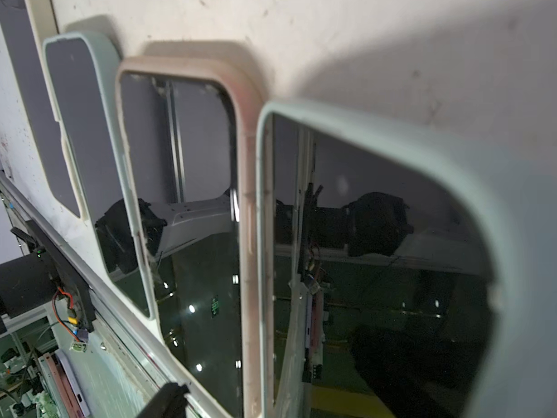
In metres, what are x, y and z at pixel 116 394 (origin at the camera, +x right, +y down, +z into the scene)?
(-0.213, 0.228, 0.386)

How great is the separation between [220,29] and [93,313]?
1.179 feet

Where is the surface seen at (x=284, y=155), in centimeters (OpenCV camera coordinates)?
(0.2, -1.3, 8.4)

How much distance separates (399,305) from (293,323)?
0.041m

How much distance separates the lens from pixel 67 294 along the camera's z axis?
13.83 inches

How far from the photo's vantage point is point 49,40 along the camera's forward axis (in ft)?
0.512

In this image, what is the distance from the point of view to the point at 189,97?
0.098 metres

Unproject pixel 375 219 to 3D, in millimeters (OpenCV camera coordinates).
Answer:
(23, 2, 72)

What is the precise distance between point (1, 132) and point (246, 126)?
473 mm

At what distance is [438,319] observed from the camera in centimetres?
6.8

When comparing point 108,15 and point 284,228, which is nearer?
point 284,228

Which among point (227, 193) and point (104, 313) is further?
point (104, 313)

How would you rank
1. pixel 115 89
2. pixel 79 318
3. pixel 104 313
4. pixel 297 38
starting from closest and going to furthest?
pixel 297 38
pixel 115 89
pixel 104 313
pixel 79 318

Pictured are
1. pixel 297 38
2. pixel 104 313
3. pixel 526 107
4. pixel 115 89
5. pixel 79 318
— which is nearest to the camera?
pixel 526 107

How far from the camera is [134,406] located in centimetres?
33.3

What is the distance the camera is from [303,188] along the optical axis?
0.083m

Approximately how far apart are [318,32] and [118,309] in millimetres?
295

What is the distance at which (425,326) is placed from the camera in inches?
2.77

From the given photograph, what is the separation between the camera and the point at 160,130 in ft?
0.381

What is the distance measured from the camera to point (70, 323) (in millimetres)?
357

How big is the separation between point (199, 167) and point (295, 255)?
0.146ft

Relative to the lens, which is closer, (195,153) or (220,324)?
(195,153)

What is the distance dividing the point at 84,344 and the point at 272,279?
0.345 m
